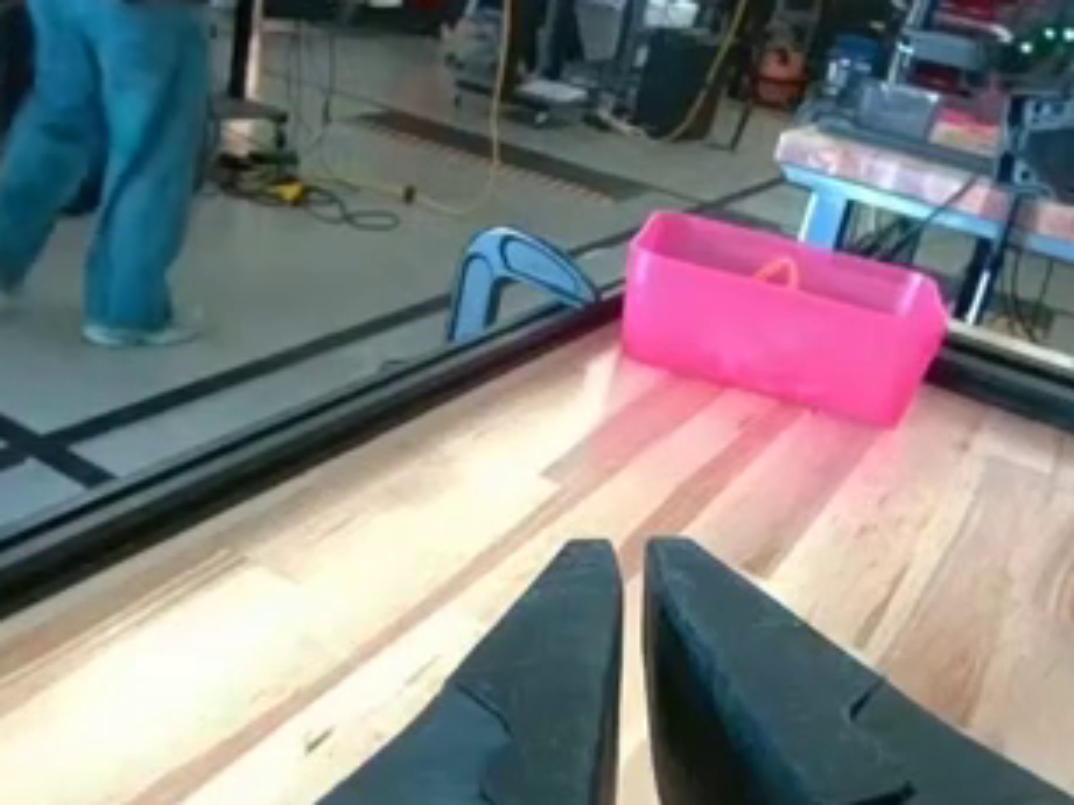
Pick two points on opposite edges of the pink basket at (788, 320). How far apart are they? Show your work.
True size ≈ 17.6 cm
Opposite edges: (626, 277), (931, 357)
Size in pixels = sqrt((931 - 626)^2 + (357 - 277)^2) = 315 px
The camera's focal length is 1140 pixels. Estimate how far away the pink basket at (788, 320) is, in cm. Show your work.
Distance = focal length * true size / size in pixels = 1140 * 17.6 / 315 = 63.7 cm
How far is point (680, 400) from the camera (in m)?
0.631
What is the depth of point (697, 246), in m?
0.737
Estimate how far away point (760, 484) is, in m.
0.550
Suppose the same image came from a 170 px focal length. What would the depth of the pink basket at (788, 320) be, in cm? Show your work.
Distance = focal length * true size / size in pixels = 170 * 17.6 / 315 = 9.5 cm
